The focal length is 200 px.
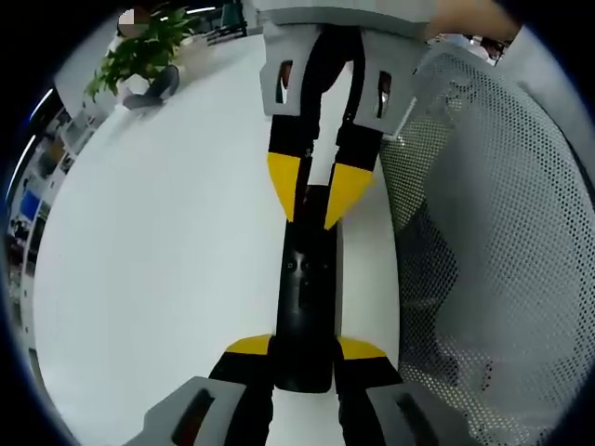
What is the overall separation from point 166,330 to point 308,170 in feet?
0.577

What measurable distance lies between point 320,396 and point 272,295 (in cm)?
8.6

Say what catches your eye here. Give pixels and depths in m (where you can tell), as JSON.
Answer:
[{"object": "potted plant", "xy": [139, 52]}, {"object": "long black remote control", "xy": [307, 279], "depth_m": 0.124}, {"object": "white table", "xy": [167, 279], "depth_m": 0.145}]

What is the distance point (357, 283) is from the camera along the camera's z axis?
0.473 ft

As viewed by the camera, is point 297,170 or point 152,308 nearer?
point 297,170

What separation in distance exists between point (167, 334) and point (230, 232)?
4.39 inches

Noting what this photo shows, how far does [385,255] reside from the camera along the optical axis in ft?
0.499

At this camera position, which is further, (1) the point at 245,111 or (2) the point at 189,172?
(1) the point at 245,111

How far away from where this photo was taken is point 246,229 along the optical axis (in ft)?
0.534

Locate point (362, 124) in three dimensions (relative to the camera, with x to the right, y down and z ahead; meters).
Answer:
(0.029, -0.061, 0.088)

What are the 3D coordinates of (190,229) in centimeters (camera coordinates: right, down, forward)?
(-11.2, -0.9, 16.4)

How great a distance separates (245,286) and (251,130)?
0.628 feet

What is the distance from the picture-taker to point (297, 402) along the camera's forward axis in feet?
0.356

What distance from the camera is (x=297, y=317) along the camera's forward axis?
116mm

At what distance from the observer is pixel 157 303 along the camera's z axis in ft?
0.446

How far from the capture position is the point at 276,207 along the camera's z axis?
6.69 inches

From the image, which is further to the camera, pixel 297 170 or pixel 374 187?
pixel 374 187

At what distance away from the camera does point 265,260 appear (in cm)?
15.2
